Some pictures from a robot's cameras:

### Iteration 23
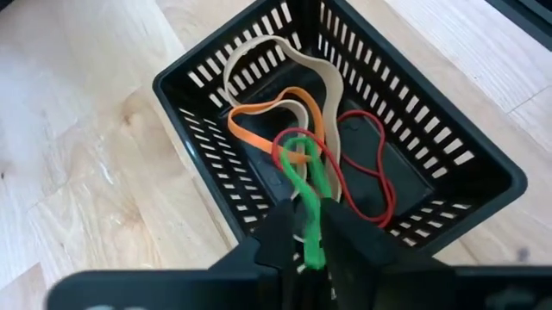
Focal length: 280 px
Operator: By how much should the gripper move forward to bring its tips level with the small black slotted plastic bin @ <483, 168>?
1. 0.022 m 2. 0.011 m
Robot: 2
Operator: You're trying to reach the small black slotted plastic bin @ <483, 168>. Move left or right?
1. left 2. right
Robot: 2

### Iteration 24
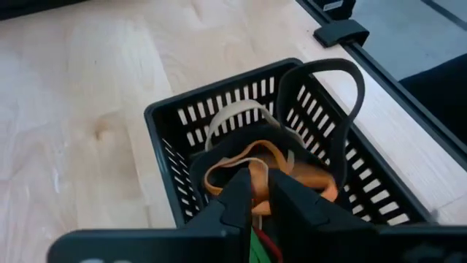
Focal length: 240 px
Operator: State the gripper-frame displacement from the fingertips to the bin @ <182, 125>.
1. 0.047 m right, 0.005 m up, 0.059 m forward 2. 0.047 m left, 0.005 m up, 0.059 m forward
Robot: 2
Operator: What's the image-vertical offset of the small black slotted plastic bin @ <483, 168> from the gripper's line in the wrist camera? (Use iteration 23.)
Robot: 0.012 m up
